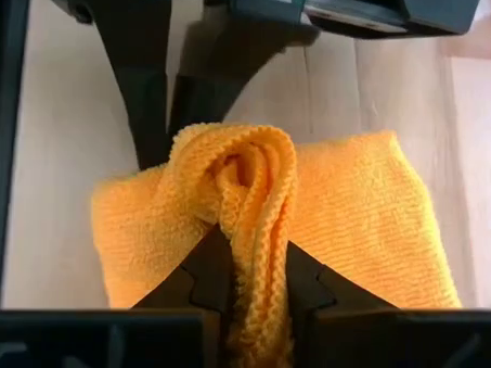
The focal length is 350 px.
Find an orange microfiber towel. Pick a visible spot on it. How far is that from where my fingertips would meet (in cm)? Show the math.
Where the fingertips would meet: pixel (246, 234), depth ≈ 10.9 cm
Orange microfiber towel: pixel (331, 195), depth ≈ 12.9 cm
Ahead = object depth - fingertip depth = 12.9 - 10.9 = 2.0 cm
Right of the fingertips ≈ 3.3 cm
Down from the fingertips ≈ -1.1 cm
Straight-line distance = √(ahead² + right² + down²) = √(2.0² + 3.3² + (-1.1)²) = 4.0 cm
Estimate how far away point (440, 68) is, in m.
0.17
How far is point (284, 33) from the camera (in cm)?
9.8
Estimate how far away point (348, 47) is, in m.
0.17
